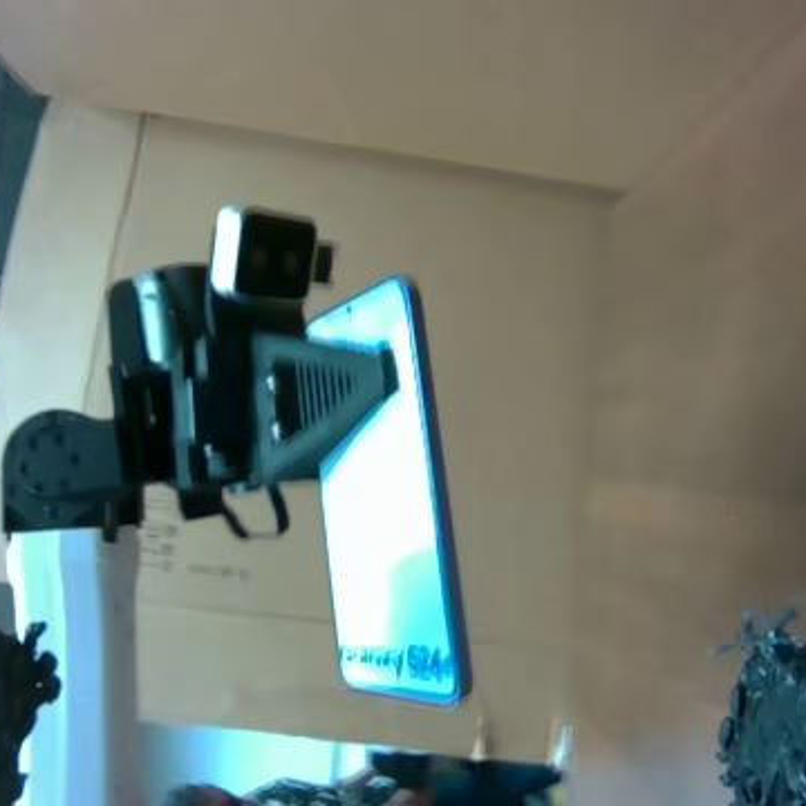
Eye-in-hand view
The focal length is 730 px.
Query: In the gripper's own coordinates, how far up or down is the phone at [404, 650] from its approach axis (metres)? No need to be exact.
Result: down 0.13 m
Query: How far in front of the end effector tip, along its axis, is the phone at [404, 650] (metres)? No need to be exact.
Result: 0.14 m
